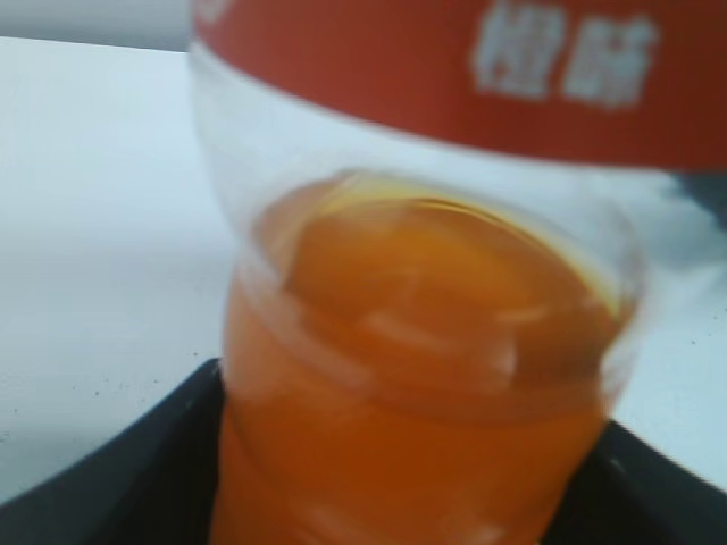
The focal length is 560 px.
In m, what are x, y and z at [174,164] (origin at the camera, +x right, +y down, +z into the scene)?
(-0.088, -0.042, 0.262)

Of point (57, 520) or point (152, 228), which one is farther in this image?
point (152, 228)

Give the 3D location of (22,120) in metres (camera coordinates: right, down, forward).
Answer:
(-0.168, -0.066, 0.278)

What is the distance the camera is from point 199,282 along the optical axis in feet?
0.674

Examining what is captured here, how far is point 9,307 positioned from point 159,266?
4.9 centimetres

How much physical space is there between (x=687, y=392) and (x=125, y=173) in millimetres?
240

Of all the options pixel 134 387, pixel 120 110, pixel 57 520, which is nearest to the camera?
pixel 57 520

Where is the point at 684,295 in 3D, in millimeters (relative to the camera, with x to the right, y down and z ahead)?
(128, 17, 225)

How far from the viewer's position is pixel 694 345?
0.207 meters

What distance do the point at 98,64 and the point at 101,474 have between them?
311mm

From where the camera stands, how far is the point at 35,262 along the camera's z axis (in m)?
0.206

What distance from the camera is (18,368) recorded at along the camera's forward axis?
0.170 metres

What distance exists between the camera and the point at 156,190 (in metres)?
0.247

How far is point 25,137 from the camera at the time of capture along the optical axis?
0.269 metres

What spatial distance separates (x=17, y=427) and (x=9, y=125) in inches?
7.05

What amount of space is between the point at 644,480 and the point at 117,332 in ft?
0.532

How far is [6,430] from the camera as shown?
0.153 meters

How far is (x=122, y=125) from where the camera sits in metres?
0.282

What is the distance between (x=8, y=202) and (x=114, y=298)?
0.259ft

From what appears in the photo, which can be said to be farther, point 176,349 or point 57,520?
point 176,349

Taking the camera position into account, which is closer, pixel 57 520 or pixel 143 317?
pixel 57 520

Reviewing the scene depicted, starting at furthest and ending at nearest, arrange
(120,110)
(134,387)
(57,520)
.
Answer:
(120,110)
(134,387)
(57,520)

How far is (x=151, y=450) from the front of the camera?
72 millimetres
